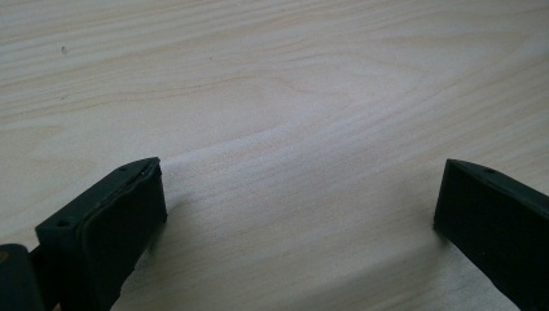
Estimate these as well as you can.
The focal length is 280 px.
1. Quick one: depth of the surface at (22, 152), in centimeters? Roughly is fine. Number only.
11
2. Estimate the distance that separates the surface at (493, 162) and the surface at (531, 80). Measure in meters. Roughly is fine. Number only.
0.05
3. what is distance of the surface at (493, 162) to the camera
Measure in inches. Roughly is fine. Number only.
4
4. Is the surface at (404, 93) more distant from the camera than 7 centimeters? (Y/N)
Y
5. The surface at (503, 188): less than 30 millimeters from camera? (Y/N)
N
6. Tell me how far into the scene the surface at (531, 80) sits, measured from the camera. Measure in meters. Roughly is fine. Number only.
0.12
